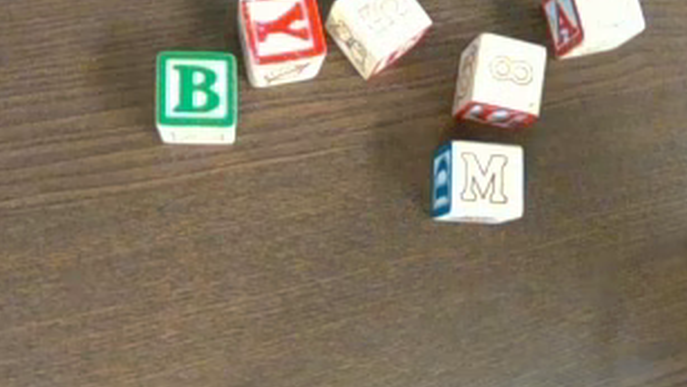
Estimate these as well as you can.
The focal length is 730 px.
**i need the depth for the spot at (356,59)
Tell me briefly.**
About 31.5 cm from the camera.

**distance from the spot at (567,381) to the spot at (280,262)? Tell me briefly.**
Best guess: 13.7 cm.

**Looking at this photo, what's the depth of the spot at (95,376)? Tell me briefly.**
The spot at (95,376) sits about 29.1 cm away.

